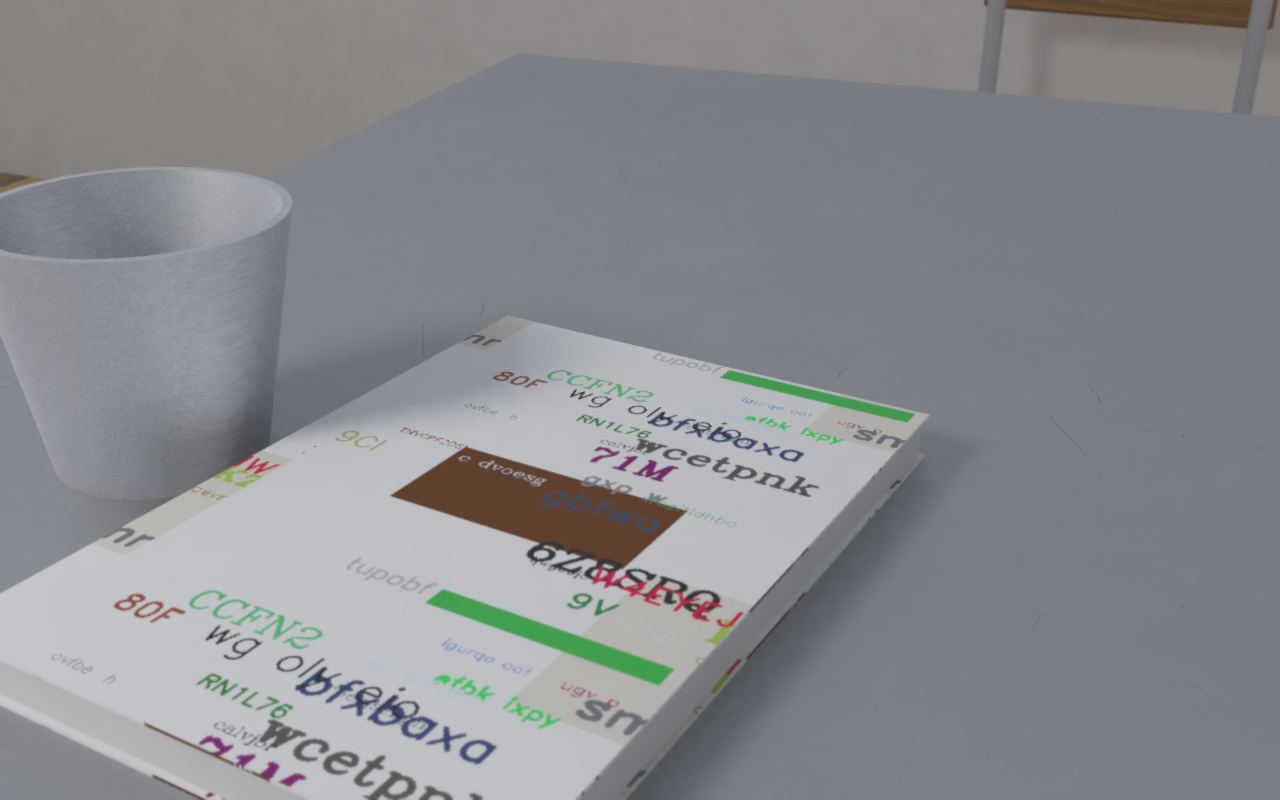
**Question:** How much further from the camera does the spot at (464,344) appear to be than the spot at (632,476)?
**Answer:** ~3.4 inches

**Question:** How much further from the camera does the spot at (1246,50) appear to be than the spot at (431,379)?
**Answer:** ~64.8 inches

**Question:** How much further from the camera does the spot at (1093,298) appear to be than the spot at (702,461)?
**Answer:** ~6.6 inches

